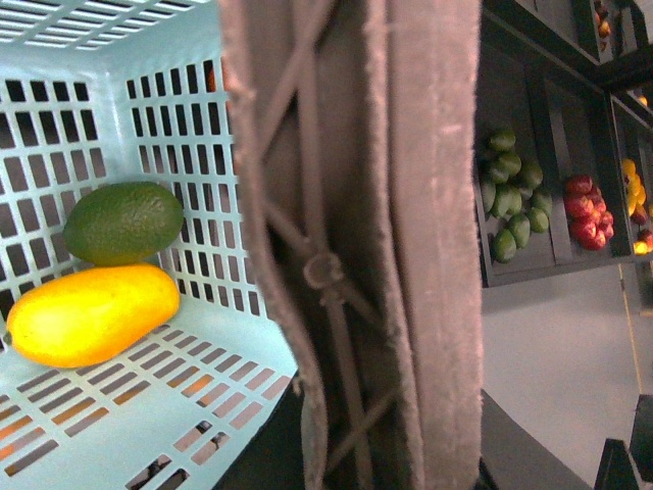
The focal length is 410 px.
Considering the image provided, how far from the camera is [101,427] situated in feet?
0.765

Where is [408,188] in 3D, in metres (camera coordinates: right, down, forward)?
(0.015, -0.011, 0.072)

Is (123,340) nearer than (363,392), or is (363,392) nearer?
(363,392)

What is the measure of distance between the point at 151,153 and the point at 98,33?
8.3 centimetres

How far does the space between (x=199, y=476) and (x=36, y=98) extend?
0.270 meters

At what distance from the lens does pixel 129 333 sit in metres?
0.277

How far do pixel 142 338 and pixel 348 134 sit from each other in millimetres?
289

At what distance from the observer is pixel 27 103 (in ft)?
0.875

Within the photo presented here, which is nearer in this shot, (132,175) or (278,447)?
(278,447)

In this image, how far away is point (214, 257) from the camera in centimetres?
30.7

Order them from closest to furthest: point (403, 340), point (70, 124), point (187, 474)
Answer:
point (403, 340)
point (187, 474)
point (70, 124)

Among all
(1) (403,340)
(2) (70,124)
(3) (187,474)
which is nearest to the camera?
(1) (403,340)

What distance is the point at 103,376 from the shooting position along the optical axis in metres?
0.268

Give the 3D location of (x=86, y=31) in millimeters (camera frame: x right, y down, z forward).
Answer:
(-146, -133, 245)

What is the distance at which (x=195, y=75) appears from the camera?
27.1 cm

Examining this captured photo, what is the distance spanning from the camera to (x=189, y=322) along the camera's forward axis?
31.9 cm

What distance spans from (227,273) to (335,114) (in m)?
0.248

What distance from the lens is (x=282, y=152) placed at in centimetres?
7.2

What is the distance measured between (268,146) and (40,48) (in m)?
0.285

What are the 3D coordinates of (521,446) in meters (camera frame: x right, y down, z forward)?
(0.035, 0.035, 0.071)

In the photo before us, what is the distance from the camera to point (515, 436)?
0.073 m

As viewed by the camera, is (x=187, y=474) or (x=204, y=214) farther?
(x=204, y=214)

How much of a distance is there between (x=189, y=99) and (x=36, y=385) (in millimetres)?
212
